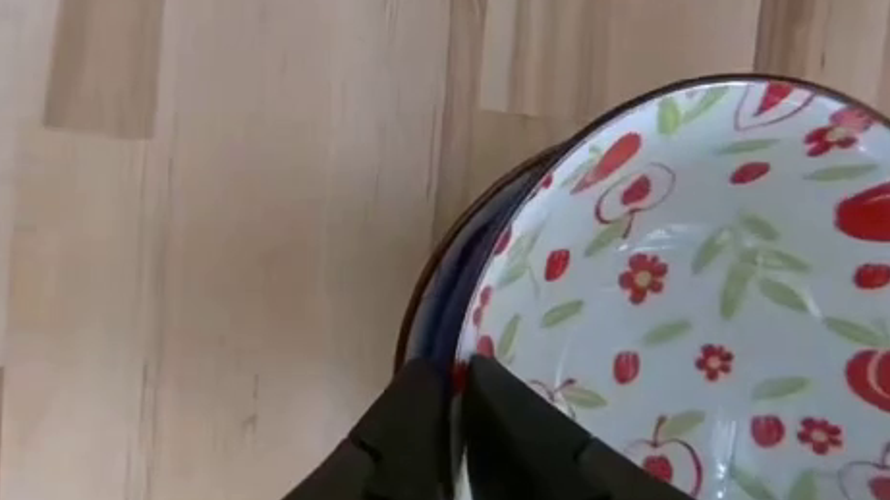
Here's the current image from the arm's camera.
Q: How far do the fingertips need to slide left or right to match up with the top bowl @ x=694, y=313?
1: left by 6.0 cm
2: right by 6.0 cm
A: 2
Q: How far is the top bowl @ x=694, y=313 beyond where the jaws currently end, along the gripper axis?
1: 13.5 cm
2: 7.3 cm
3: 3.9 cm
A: 3
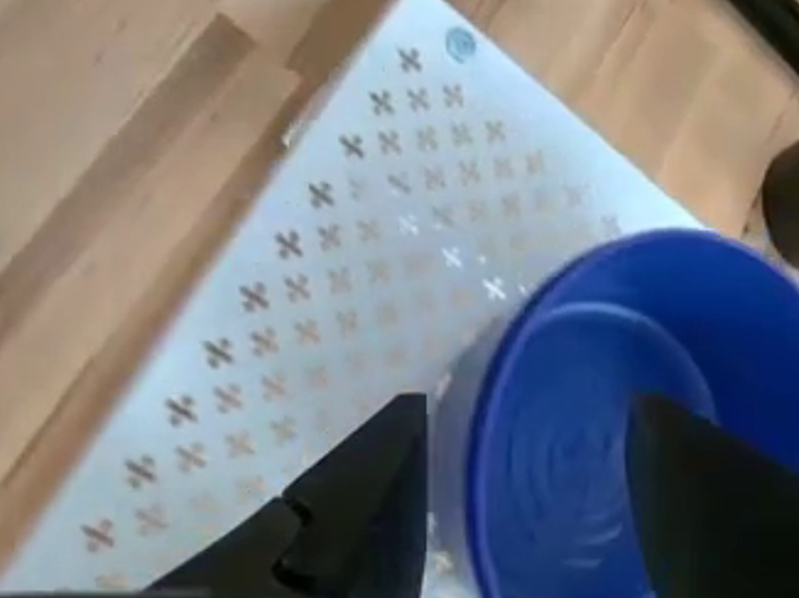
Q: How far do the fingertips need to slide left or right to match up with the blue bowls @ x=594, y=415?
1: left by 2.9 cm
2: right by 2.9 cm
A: 2
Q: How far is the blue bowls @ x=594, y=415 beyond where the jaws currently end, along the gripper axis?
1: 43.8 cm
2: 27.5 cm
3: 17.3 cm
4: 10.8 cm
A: 4
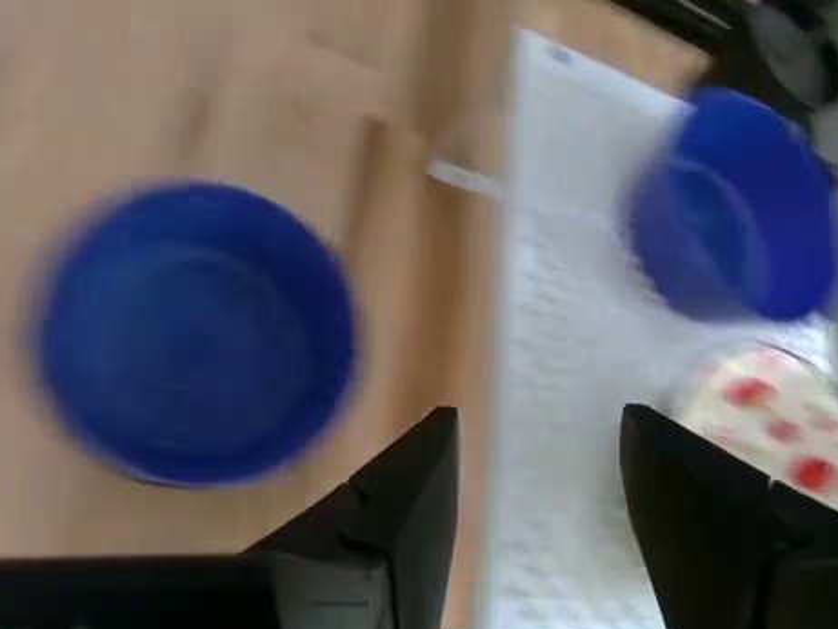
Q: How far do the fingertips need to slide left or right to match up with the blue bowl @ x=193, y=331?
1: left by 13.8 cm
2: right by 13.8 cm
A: 1
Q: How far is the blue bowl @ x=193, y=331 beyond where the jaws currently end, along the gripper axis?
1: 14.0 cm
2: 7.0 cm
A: 1
